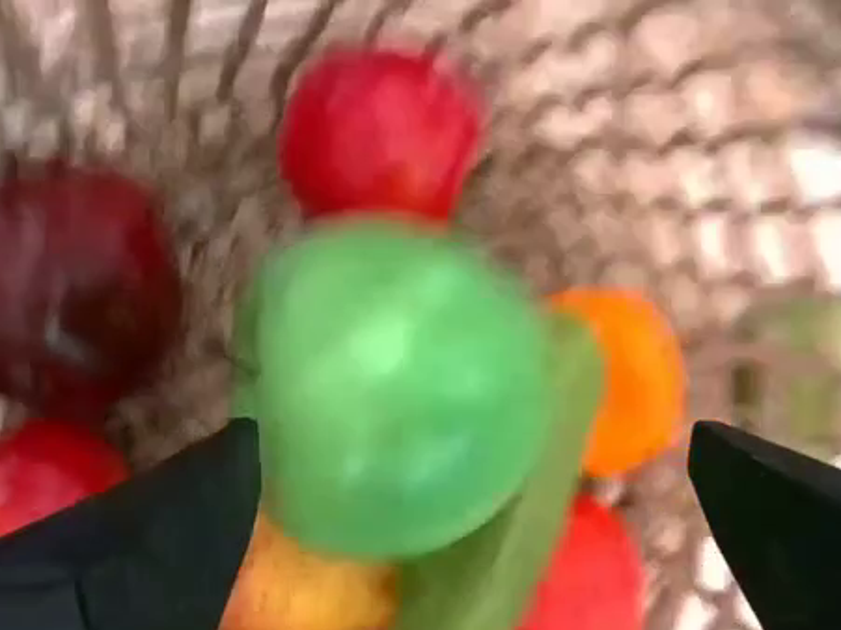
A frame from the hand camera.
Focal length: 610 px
From the fingertips, the distance to the speckled green fruit at (392,334) comes to 34 mm.
In this image, the small red fruit at (49,465) sits on the gripper's left.
Aiming the end effector at the small red fruit at (49,465) requires, in the camera image, a move down.
Along where the gripper points, the separation between its tips and the small red fruit at (49,465) is 73 mm.
